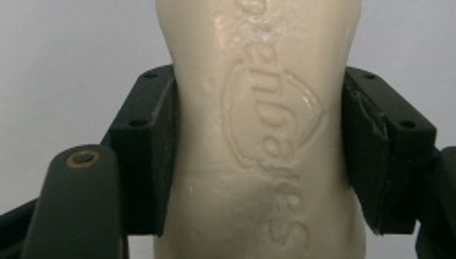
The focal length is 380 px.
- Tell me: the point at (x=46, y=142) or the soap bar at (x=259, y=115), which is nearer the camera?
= soap bar at (x=259, y=115)
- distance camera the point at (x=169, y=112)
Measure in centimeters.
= 9.3
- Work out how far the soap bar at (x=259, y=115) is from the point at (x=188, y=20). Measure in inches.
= 1.1
